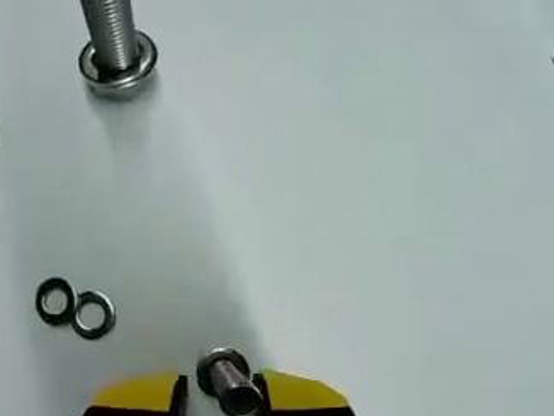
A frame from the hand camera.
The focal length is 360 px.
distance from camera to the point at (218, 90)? 0.169 m.
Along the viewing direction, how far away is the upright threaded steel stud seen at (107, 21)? 0.115 m.
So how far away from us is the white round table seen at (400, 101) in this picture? 0.195 m.
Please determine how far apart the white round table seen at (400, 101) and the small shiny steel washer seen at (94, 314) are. 0.191 m.
